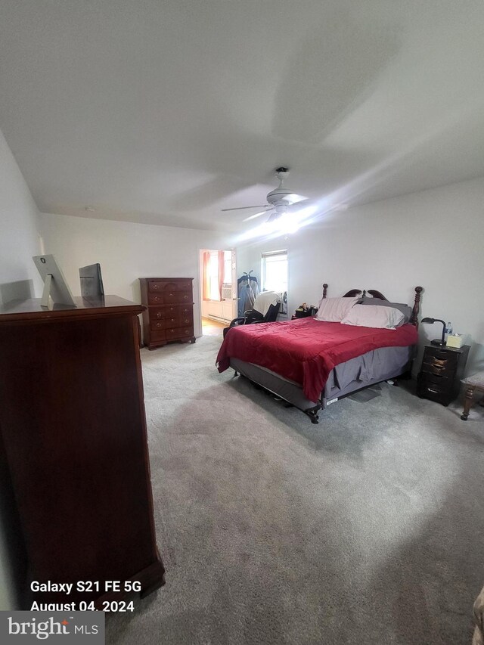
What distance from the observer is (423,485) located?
5.43 feet

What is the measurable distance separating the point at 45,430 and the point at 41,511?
0.31 m

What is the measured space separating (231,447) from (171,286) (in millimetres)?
3408

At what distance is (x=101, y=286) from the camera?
1.25 metres

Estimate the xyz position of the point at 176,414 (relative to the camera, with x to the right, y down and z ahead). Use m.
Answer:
(-0.66, 0.93, 2.52)

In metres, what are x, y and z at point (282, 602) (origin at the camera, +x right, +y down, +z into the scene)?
(0.17, 1.20, 1.07)

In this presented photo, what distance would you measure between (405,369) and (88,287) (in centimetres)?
360

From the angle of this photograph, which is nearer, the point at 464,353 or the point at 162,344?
the point at 464,353

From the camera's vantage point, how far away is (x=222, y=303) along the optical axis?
7.12 meters

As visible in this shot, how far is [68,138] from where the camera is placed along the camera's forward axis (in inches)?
73.3

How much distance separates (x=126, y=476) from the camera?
1.01m

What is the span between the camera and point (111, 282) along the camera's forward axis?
177 inches

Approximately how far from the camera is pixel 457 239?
287 cm

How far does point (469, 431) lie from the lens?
2223 millimetres

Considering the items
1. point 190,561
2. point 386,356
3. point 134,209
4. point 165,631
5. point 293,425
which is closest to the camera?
point 165,631

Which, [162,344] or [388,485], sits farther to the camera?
[162,344]

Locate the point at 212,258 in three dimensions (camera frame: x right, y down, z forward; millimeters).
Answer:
(-899, -1934, 7504)

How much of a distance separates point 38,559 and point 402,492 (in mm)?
1912

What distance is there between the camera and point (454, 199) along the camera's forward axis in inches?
112

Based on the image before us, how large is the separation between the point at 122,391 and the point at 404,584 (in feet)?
4.96

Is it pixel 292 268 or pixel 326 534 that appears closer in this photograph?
pixel 326 534

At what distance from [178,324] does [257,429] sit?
3.13 meters

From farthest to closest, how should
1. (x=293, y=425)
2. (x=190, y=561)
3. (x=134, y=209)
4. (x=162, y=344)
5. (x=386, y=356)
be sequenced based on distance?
(x=162, y=344) > (x=134, y=209) > (x=386, y=356) > (x=293, y=425) > (x=190, y=561)
